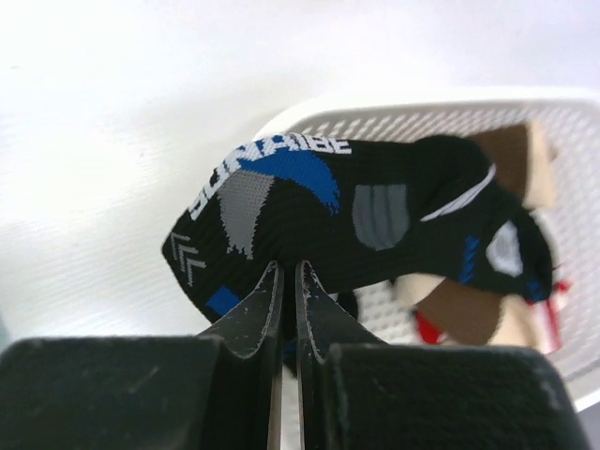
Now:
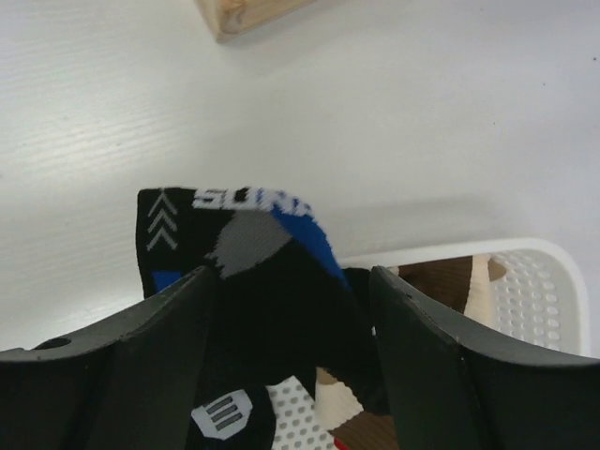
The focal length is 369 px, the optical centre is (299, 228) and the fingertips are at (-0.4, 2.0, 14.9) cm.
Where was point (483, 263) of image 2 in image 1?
[540, 132]
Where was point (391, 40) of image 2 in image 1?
out of view
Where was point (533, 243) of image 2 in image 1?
[584, 93]
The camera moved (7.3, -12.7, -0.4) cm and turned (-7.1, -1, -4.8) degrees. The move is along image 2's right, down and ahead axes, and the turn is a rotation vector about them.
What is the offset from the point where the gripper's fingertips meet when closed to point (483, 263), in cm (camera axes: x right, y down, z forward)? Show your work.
Match in image 1: (540, 132)
Lens distortion: small
Corrected for the turn = (540, 132) rotated by (7.1, 1, 4.8) degrees = (568, 102)
Shift in y = 102 - 263 = -161 px
Pixels from centre = 102 - 228 = -126 px
Depth = (focal length * move down - pixels from centre * move ahead) / shift = (369 * (-12.7) - (-126) * (-0.4)) / (-161) = (-4686.3 - 50.4) / (-161) = -4736.7 / (-161) = 29.4 cm
Right of the camera: about 14.8 cm
Down from the camera: about 2.9 cm
Offset = (right, down, depth) - fingertips = (14.8, 2.9, 29.4) - (-0.4, 2.0, 14.9) = (15.2, 0.9, 14.5) cm
Between the fingers? no
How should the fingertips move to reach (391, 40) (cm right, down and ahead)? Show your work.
Match in image 1: out of view, so can't triangulate
Depth: about 31.1 cm
Right of the camera: about 7.8 cm
Down from the camera: about -16.0 cm
Offset = (right, down, depth) - fingertips = (7.8, -16.0, 31.1) - (-0.4, 2.0, 14.9) = (8.2, -18.0, 16.2) cm
Between the fingers? no
